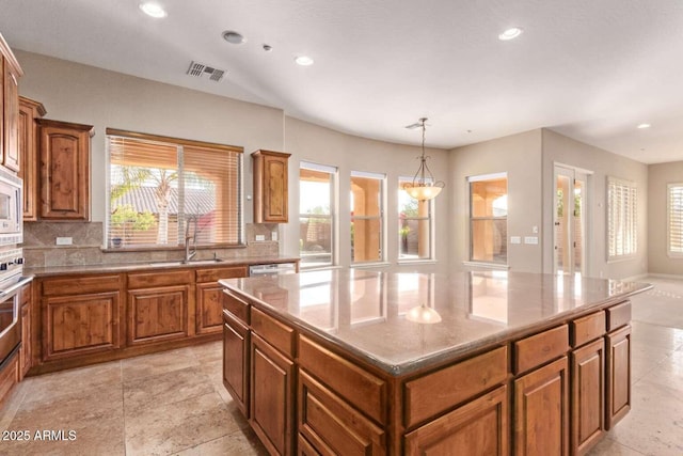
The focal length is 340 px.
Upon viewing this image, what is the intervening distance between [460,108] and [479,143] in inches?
80.0

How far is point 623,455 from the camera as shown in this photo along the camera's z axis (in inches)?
75.4

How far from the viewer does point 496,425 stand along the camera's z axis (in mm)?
1274

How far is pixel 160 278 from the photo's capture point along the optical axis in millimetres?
3459

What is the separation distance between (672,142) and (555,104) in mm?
3976

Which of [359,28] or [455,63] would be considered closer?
[359,28]

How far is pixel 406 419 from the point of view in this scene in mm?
999

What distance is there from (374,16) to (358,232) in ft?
12.8

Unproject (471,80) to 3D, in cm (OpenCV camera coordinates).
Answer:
(140, -159, 370)

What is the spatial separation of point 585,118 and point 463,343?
5.25 meters

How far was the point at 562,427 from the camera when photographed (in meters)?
1.59

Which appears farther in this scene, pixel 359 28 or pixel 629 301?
pixel 359 28

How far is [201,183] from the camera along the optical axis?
14.1 ft

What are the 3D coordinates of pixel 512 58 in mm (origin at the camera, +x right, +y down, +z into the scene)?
(1603, -1588, 3193)

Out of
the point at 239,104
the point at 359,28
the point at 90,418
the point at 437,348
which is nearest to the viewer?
the point at 437,348

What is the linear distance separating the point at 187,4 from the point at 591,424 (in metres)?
3.69

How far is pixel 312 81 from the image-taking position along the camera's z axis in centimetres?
378

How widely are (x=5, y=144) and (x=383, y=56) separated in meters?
3.11

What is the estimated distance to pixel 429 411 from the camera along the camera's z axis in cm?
106

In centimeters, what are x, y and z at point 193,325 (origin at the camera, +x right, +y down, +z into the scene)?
(-158, 104, 365)

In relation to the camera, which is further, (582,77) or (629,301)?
(582,77)

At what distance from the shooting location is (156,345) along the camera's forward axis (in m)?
3.52

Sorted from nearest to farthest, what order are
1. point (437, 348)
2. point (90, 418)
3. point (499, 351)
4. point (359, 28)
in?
point (437, 348) < point (499, 351) < point (90, 418) < point (359, 28)
